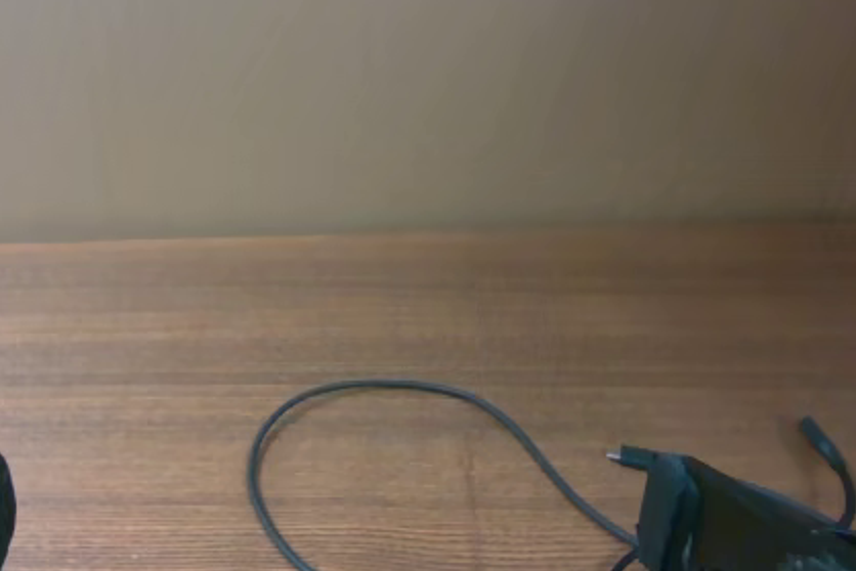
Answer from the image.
(1) Where does the plug near 621,459 sit, left or right, with respect to the gripper?
Solution: right
(2) Tell me whether the jaws would still fall short of the plug near 621,459 once pushed 0.4 m along their axis. (Y/N)
Solution: N
